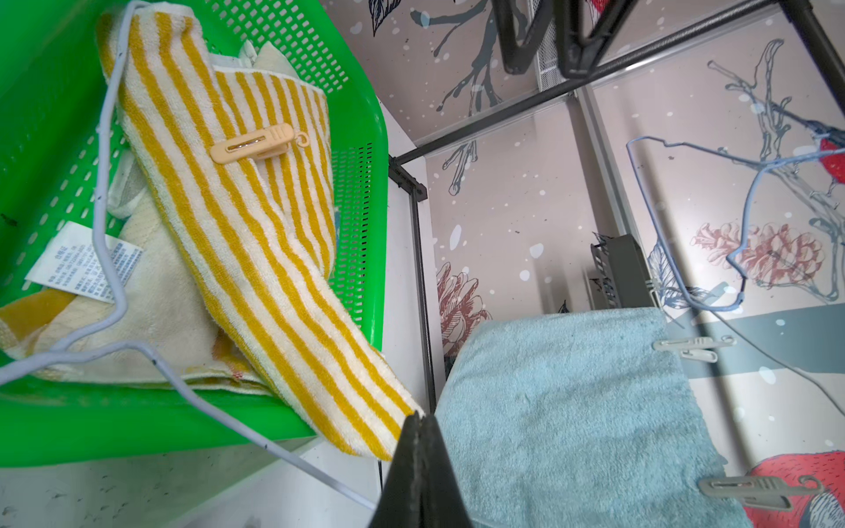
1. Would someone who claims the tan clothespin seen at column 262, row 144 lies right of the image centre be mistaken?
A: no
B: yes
B
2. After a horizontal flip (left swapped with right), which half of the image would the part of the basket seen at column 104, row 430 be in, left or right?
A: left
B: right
B
